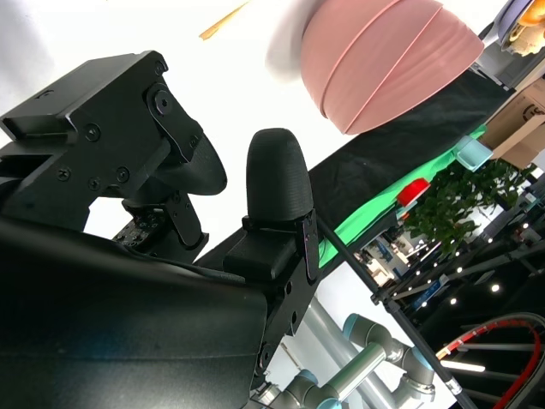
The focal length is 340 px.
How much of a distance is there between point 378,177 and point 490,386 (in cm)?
372.3

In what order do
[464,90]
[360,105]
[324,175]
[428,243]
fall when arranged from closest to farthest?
[360,105] → [324,175] → [464,90] → [428,243]

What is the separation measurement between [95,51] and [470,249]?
5690mm

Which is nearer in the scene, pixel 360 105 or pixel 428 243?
pixel 360 105

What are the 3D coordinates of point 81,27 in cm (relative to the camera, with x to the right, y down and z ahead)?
(-8.9, -8.3, 15.8)

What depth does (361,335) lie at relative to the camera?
1889mm

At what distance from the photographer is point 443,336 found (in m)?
4.85

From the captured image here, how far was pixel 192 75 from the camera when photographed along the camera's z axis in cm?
23.2

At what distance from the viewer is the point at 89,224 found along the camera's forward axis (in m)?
0.28

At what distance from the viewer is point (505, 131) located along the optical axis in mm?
1930

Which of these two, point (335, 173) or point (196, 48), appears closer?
point (196, 48)

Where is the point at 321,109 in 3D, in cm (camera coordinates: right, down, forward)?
(4.3, -8.3, 29.4)

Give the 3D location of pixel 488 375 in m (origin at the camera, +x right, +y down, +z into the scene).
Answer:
(2.246, 1.787, 3.442)

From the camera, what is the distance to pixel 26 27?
0.469 feet

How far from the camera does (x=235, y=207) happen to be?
1.583 feet

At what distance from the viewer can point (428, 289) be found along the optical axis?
5.02m

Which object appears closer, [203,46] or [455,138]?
[203,46]

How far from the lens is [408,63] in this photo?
0.26 meters

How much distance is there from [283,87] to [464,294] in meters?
5.53

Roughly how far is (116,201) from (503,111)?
7.328 ft

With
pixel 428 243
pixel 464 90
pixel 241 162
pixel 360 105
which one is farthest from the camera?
pixel 428 243

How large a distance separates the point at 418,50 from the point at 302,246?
8.10 inches

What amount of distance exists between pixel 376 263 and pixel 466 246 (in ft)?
5.16
